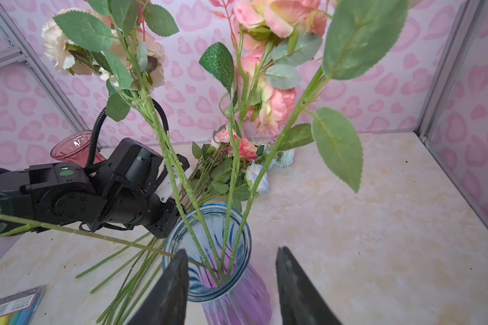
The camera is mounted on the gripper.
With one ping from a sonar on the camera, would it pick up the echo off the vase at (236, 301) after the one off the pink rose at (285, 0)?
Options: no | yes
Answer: yes
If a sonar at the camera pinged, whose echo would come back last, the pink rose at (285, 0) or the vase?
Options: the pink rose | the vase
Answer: the vase
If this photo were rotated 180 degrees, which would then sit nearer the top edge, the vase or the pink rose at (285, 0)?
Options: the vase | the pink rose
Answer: the vase
